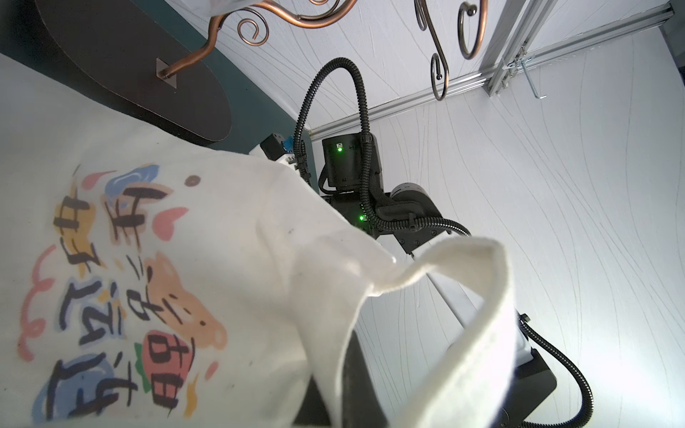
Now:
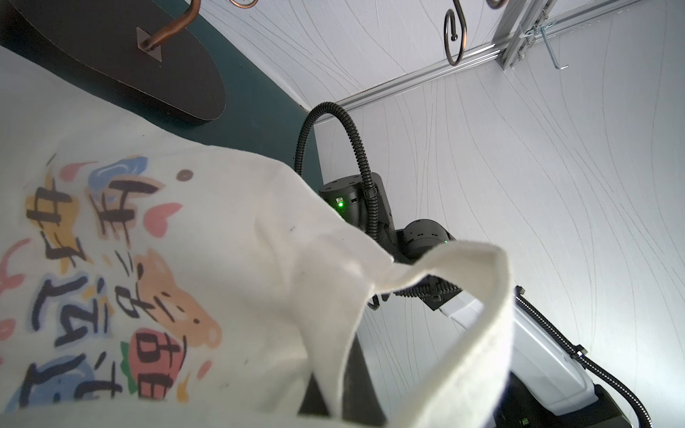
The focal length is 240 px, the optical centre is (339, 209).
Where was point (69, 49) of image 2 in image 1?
[99, 80]
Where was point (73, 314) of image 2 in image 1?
[92, 316]
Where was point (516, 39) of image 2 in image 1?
[500, 70]
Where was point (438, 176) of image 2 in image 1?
[430, 194]
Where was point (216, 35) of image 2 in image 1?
[224, 62]
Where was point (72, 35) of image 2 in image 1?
[103, 68]
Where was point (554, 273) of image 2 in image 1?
[541, 288]
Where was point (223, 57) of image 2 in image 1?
[229, 82]
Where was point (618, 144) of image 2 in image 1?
[595, 167]
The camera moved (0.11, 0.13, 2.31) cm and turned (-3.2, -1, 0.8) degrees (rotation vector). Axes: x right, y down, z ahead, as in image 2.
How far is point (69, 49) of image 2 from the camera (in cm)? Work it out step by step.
In image 1: (99, 80)
Lens distortion: small, but non-square pixels can throw off triangulation
Estimated depth ≈ 19.0 cm
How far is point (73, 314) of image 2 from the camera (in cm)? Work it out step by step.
In image 1: (92, 316)
Lens distortion: small
Without the rotation = (92, 316) rotated by (3.2, 1, -0.8) degrees = (107, 302)
Shift in x = 107 - 73 = 34 px
Pixels from centre = 107 - 339 = -232 px
Depth = (focal length × move right - pixels from centre × move ahead) / shift = (240 × 0.11 - (-232) × 2.31) / 34 = (26.4 - (-535.92)) / 34 = 562.32 / 34 = 16.5 cm
